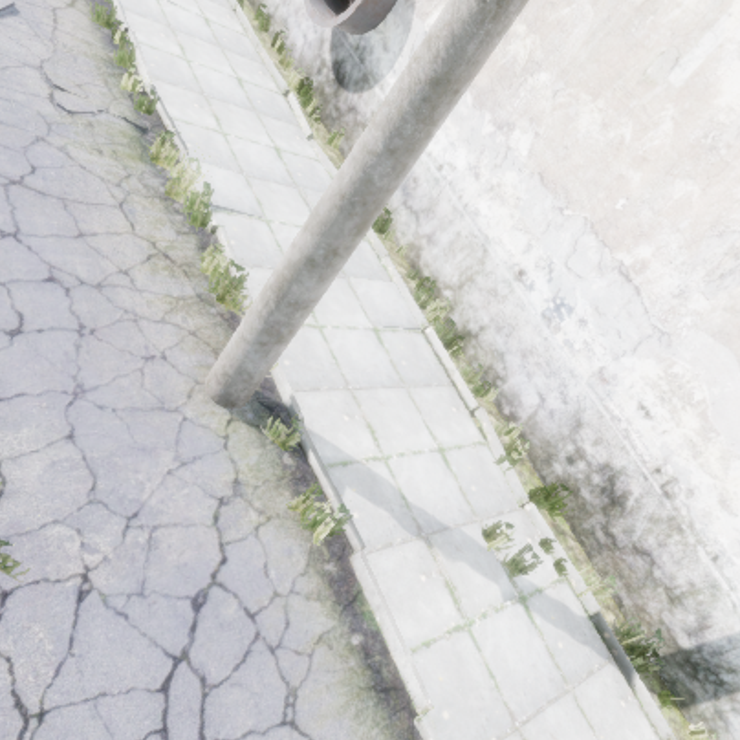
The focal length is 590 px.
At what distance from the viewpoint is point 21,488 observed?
4.33 meters

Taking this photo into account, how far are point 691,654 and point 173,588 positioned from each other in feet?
20.1

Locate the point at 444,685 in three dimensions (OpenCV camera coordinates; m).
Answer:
(0.68, 2.95, 5.34)

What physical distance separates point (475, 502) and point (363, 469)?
5.42 feet

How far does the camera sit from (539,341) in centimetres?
840

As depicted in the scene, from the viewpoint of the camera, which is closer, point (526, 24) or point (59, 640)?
point (59, 640)

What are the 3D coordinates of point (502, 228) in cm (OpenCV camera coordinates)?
(194, -207, 885)

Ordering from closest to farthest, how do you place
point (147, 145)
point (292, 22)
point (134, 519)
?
1. point (134, 519)
2. point (147, 145)
3. point (292, 22)

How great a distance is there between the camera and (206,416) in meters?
5.74

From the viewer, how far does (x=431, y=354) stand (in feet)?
29.0

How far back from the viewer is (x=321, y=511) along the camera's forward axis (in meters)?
5.42

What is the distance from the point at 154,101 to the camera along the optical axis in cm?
842

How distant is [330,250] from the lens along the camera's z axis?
4.70m

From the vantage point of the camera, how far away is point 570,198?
26.5 ft

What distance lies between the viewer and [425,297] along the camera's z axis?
9.38m

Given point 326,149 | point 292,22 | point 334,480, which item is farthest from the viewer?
point 292,22

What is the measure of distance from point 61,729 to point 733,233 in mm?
7721

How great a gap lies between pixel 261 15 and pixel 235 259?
8.89m

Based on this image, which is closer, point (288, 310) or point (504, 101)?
point (288, 310)

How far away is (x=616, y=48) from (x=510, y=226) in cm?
244

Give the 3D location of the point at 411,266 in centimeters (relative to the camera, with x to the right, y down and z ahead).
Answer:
(69, -175, 1018)

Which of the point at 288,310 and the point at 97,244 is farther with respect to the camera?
the point at 97,244

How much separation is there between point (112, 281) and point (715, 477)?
23.1 ft
